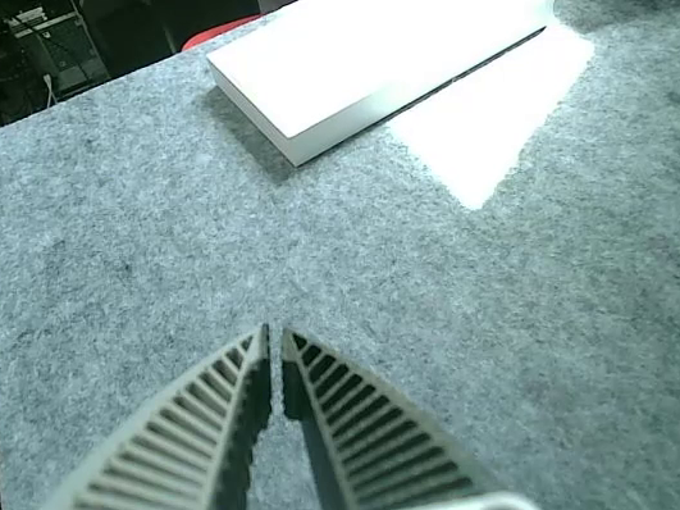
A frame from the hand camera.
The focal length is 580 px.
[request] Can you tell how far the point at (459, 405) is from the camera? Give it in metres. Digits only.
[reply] 0.224
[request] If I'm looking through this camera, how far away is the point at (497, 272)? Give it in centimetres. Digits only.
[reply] 25.8
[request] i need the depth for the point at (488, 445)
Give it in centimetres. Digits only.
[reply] 21.4
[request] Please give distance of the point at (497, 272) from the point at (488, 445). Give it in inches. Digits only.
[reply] 3.0
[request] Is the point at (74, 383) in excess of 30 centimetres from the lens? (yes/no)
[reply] No
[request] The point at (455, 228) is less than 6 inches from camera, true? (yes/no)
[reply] No
